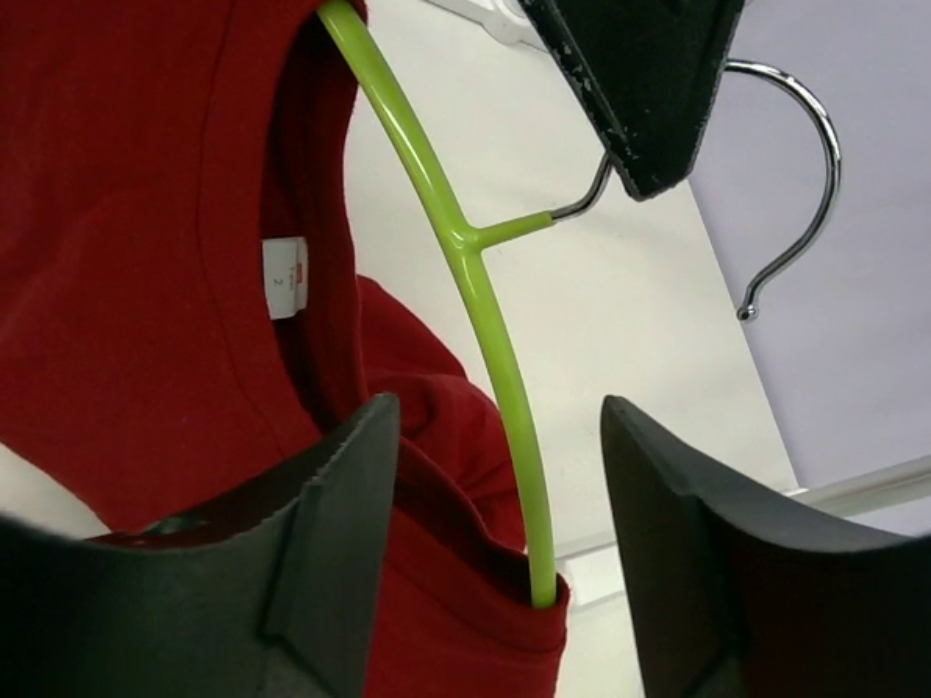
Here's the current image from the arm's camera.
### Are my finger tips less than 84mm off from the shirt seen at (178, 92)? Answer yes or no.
No.

